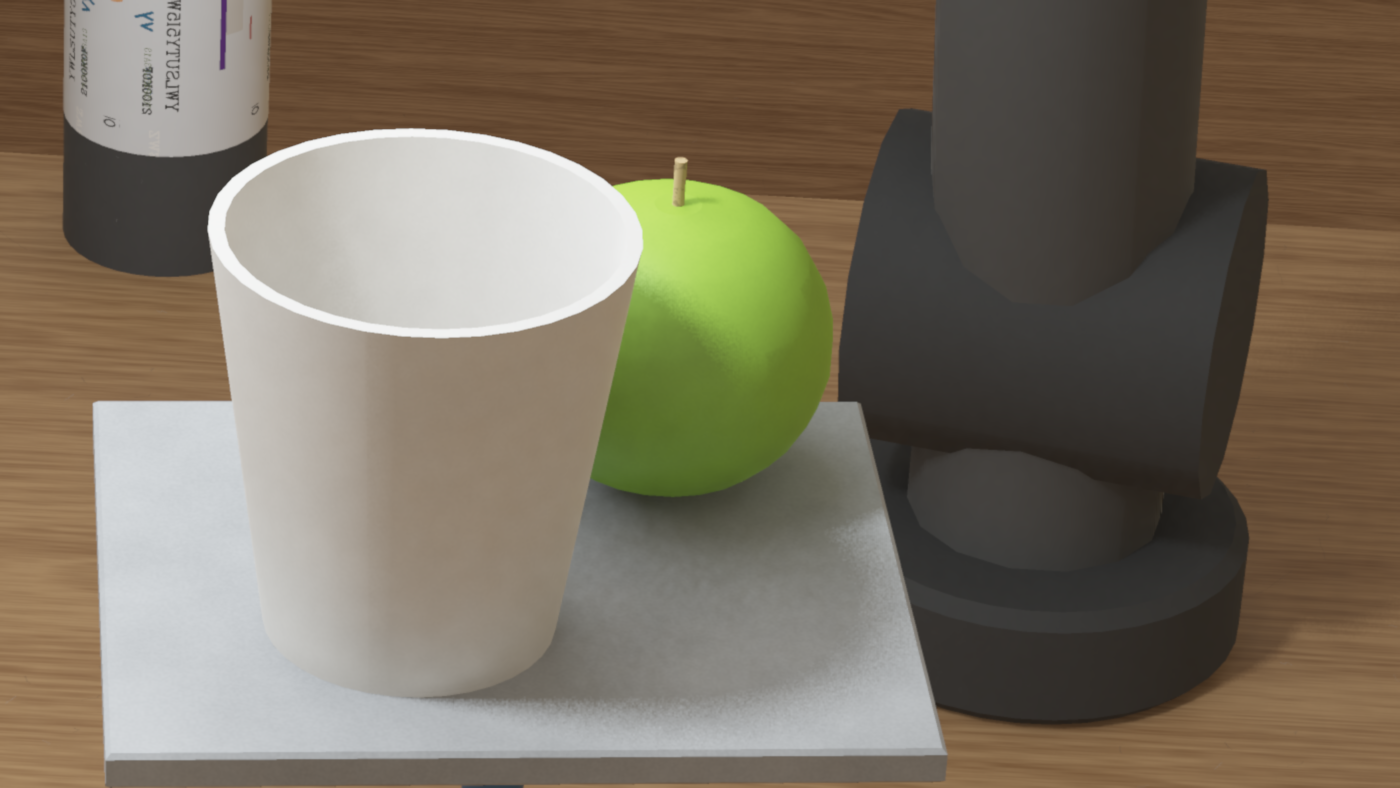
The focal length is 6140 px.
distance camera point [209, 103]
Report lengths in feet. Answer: About 5.8 feet.
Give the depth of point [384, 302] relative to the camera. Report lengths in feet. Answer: About 4.0 feet.
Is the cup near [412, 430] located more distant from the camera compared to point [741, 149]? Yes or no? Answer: No.
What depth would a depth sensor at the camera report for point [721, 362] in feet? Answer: About 4.1 feet.
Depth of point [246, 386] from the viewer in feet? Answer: About 3.9 feet.
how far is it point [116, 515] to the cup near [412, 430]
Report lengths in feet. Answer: About 0.4 feet.
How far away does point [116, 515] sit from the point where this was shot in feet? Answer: About 4.1 feet.
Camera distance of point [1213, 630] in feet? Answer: About 5.3 feet.
